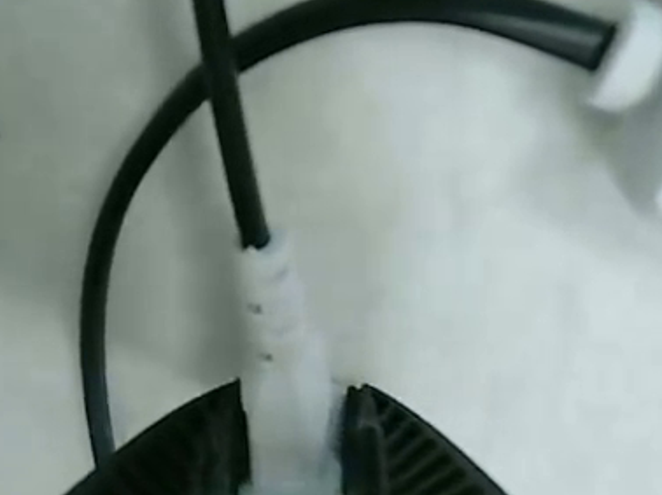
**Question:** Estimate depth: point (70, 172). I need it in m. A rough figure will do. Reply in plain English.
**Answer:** Point (70, 172) sits 0.11 metres from the camera.

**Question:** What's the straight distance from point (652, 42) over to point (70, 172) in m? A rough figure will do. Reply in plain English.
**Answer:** From point (652, 42) to point (70, 172) it is 0.08 metres.

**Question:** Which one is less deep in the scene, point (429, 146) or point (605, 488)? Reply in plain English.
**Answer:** Of point (605, 488) and point (429, 146), the one nearer the lens is point (429, 146).

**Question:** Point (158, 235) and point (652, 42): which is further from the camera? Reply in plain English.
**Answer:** Measured from the camera, the farther of point (158, 235) and point (652, 42) is point (158, 235).

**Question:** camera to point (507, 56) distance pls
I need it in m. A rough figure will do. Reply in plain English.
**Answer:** The camera sees point (507, 56) at a depth of 0.10 metres.

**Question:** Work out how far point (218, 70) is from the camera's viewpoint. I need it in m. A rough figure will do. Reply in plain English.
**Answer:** In camera coordinates, point (218, 70) has a depth of 0.10 metres.

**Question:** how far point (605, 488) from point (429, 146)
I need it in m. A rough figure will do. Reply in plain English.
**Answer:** Taking depth into account, point (605, 488) and point (429, 146) are 0.07 metres apart.

